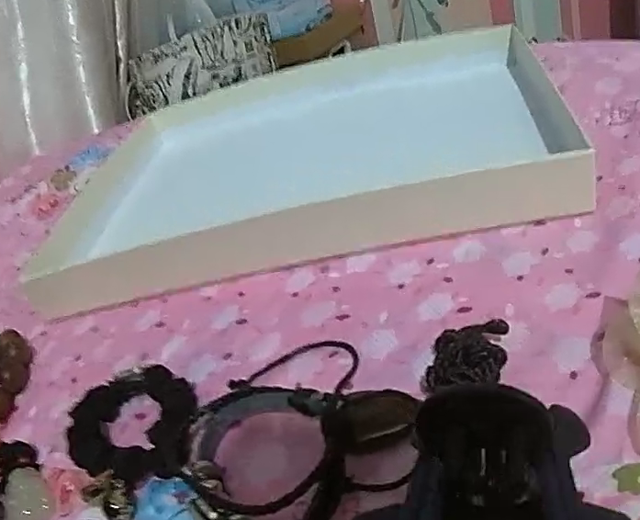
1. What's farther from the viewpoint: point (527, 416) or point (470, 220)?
Between point (527, 416) and point (470, 220), the greater distance from the camera belongs to point (470, 220).
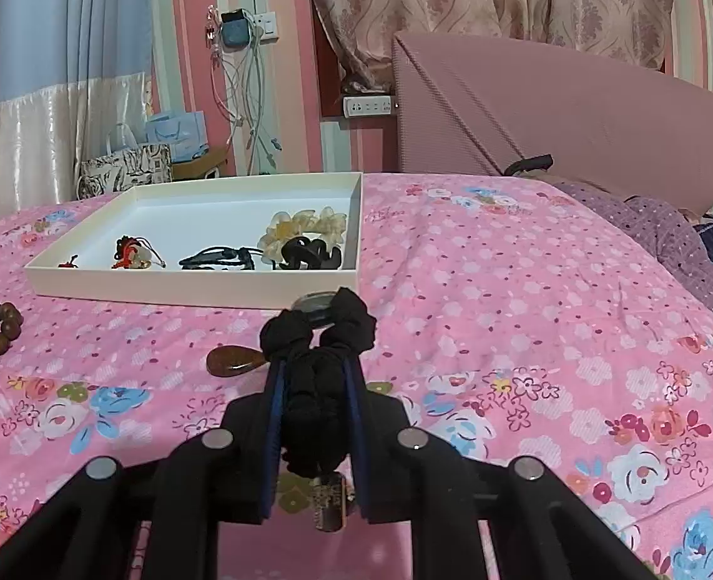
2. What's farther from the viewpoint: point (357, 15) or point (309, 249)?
Between point (357, 15) and point (309, 249), the greater distance from the camera belongs to point (357, 15).
